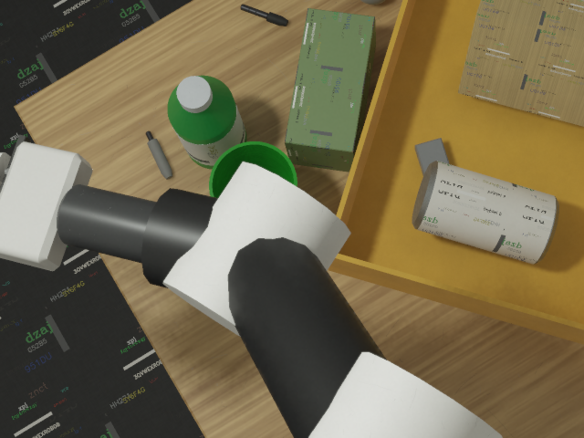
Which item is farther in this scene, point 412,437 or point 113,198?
point 113,198

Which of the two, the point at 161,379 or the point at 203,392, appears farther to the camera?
the point at 161,379

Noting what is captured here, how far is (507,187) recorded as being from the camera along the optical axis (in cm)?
117.2

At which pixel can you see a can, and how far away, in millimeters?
(485, 213), 1158 millimeters

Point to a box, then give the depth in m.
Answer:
(330,89), 1.197 m

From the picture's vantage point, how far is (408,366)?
1210mm

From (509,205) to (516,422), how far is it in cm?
20.1

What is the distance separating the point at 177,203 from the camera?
0.87 meters

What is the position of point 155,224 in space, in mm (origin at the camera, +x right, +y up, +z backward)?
(-91, -3, -867)

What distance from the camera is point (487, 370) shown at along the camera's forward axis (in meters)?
1.20

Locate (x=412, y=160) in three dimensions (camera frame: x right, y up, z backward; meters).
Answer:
(0.117, 0.057, -1.251)

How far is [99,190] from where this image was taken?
0.91 metres

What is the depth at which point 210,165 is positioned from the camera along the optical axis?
1.25 meters

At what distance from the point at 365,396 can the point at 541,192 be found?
0.56m

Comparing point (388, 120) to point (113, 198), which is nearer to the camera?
point (113, 198)

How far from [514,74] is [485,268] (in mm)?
184

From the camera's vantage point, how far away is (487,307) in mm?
1170

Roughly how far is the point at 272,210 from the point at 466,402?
0.43 meters

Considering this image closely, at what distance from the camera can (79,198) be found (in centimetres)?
90.2
